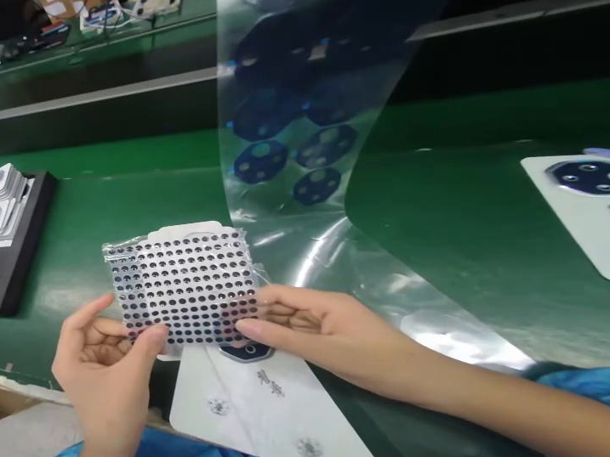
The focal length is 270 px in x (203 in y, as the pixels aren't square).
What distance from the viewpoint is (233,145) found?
240 mm

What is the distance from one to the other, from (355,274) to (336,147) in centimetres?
15.9

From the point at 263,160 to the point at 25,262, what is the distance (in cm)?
32.5

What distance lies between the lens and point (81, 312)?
0.169 metres

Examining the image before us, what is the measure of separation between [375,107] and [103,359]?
0.350 meters

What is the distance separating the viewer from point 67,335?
15.9 cm

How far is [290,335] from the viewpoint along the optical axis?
0.746ft

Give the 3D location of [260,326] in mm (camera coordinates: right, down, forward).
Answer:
(-26, 98, 230)

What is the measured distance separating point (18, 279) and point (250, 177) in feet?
1.050

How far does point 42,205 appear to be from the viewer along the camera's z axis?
28.9 cm

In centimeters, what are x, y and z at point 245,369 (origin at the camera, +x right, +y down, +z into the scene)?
(-4.2, 16.4, 26.0)

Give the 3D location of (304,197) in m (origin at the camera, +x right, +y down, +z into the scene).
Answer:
(0.002, -0.041, 0.327)

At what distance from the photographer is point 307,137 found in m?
0.276

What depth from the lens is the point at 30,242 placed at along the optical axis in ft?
0.823

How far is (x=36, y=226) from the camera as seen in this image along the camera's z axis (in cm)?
26.9

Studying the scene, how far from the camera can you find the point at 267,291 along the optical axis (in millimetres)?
240
